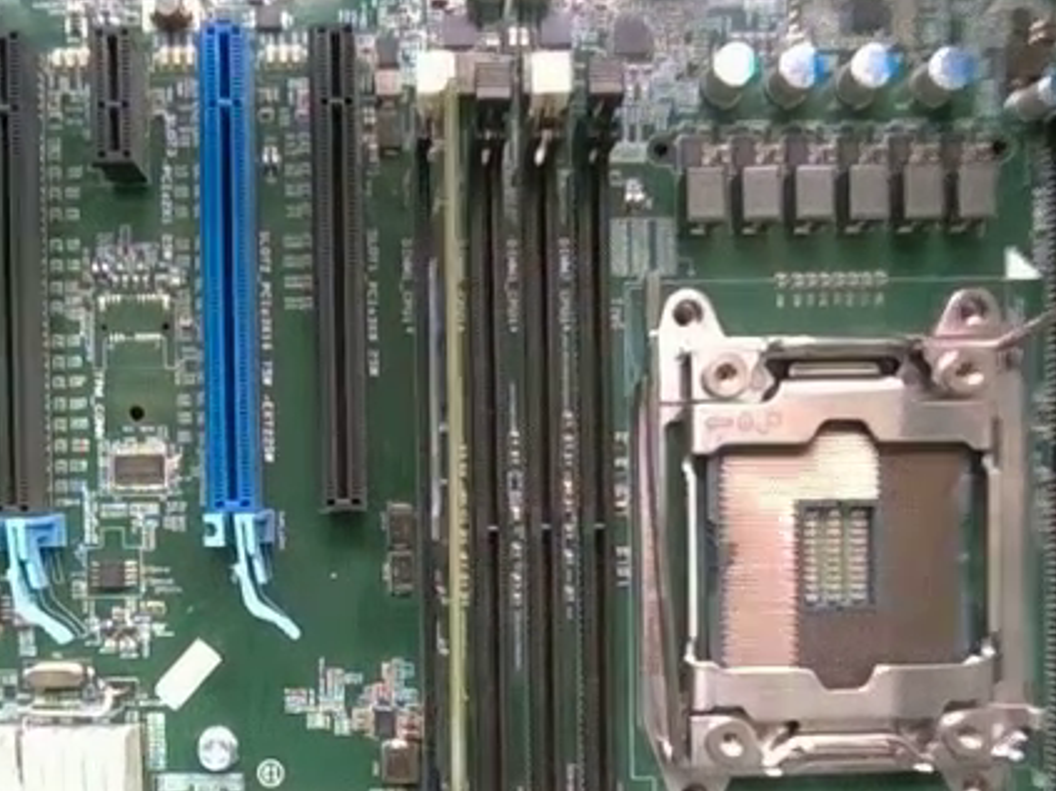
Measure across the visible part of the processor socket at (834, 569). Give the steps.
True span ≈ 8.4 cm
Edges: (828, 341), (840, 773)
Span in pixels = √((840 − 828)² + (773 − 341)²) = 432 px
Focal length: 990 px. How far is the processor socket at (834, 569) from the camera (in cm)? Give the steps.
Distance from the camera = focal length × true span / span in pixels = 990 × 8.4 / 432 = 19.2 cm
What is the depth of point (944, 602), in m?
0.192
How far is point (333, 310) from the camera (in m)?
0.189
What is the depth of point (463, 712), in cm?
18.9
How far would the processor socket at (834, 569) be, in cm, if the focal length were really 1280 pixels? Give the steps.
Distance from the camera = focal length × true span / span in pixels = 1280 × 8.4 / 432 = 24.9 cm
